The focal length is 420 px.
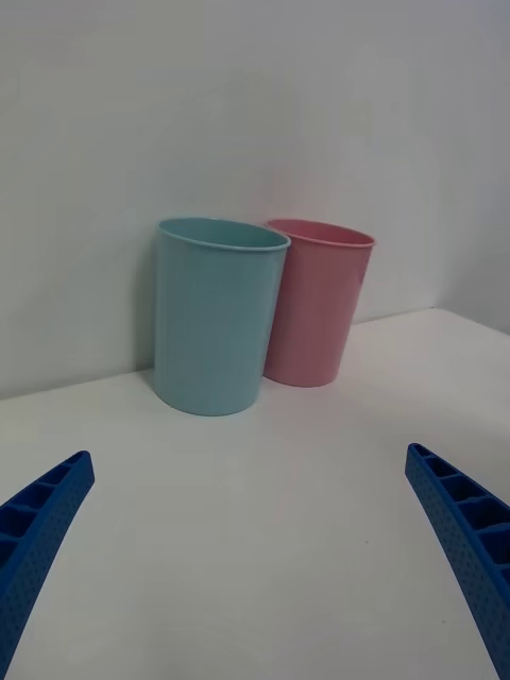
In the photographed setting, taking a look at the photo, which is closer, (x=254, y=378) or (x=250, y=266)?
(x=250, y=266)

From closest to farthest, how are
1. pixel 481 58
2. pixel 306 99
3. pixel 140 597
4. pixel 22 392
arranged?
pixel 140 597 → pixel 22 392 → pixel 306 99 → pixel 481 58

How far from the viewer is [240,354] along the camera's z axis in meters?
0.515

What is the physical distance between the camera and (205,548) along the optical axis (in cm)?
36.4

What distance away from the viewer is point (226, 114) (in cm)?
53.5

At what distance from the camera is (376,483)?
46.7 cm

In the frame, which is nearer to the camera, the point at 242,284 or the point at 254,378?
the point at 242,284

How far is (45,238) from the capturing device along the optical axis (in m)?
0.472

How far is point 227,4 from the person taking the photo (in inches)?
18.91

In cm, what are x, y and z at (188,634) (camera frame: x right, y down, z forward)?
(-4.7, 21.0, 29.7)

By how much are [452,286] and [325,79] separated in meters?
0.695

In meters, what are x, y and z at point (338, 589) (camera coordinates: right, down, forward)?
(0.070, 0.205, 0.344)

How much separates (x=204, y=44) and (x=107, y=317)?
35.1 cm

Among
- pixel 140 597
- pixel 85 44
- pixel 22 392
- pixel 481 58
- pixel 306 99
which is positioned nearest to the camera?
pixel 140 597

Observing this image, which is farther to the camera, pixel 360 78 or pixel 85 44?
pixel 360 78

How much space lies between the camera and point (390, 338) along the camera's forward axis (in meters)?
0.868

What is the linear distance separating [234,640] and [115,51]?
1.815 ft

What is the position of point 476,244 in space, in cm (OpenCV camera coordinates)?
(58.2, -25.4, 108.2)

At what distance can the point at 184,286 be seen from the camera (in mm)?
469

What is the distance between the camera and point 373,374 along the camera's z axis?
71.0 cm

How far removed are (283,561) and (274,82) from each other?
0.573 m

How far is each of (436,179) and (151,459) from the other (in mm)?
785

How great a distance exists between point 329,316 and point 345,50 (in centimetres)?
38.6
